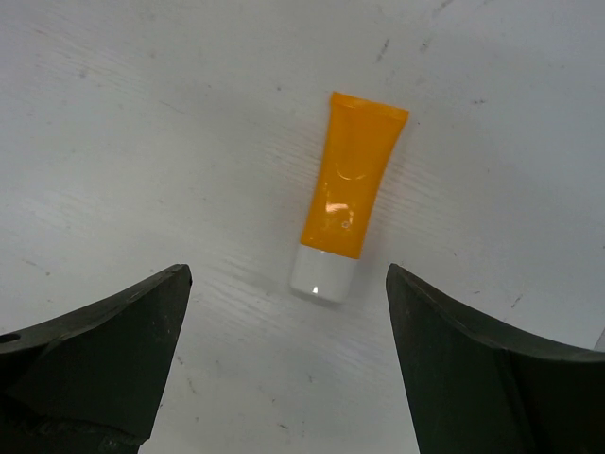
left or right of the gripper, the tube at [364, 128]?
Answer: Right.
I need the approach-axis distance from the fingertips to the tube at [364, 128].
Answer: 0.096 metres.
